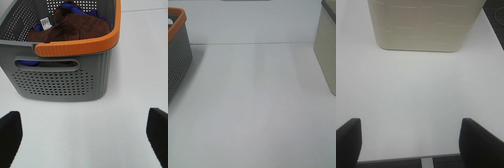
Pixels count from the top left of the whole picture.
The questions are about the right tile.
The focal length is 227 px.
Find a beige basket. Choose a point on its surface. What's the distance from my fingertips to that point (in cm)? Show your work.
Where the fingertips would meet: at (416, 146), depth ≈ 12.0 cm
Beige basket: at (421, 26), depth ≈ 38.8 cm
Ahead = object depth − fingertip depth = 38.8 − 12.0 = 26.8 cm
Right of the fingertips ≈ 1.5 cm
Down from the fingertips ≈ -13.8 cm
Total distance = √(ahead² + right² + down²) = √(26.8² + 1.5² + (-13.8)²) = 30.2 cm
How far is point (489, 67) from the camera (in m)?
0.464
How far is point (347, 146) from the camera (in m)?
0.097
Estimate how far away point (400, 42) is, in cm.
43.7
